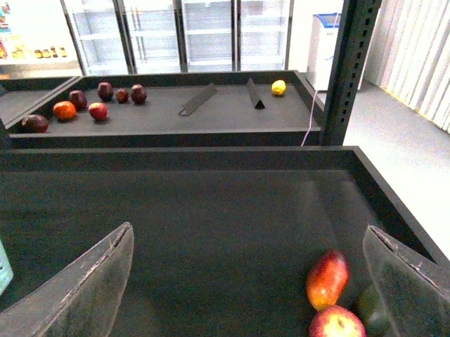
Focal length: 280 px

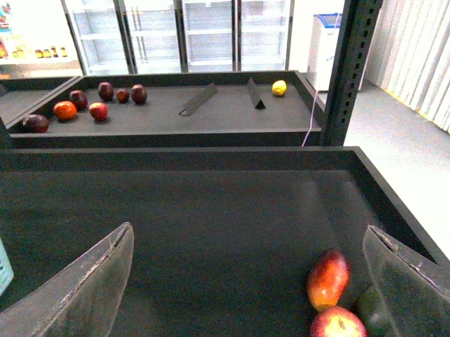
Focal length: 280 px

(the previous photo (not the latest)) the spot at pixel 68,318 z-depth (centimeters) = 6.5
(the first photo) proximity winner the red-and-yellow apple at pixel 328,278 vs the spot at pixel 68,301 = spot at pixel 68,301
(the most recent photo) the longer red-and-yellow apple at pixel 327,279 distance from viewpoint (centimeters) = 47.3
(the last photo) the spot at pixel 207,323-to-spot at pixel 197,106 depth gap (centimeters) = 79.7
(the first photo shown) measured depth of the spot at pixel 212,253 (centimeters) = 59.6
